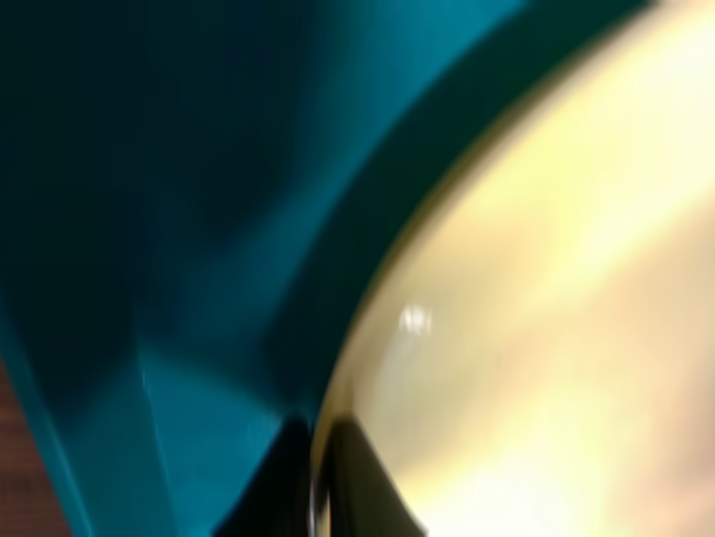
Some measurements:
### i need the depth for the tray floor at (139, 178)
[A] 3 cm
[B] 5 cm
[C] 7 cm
C

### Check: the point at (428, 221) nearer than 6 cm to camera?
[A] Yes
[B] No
B

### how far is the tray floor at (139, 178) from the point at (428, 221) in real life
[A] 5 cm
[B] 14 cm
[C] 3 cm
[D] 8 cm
A

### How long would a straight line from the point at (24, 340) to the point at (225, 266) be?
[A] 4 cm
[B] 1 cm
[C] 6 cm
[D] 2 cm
A

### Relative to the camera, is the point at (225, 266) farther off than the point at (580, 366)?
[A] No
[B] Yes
A

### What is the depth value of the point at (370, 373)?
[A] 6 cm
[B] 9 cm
B

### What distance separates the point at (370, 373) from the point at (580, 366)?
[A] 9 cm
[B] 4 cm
B

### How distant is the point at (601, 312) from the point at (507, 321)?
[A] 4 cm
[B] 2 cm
B

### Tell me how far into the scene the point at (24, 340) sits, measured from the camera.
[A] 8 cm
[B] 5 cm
A

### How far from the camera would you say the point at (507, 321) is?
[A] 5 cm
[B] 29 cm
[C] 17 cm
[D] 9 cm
D

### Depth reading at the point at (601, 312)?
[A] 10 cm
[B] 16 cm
A

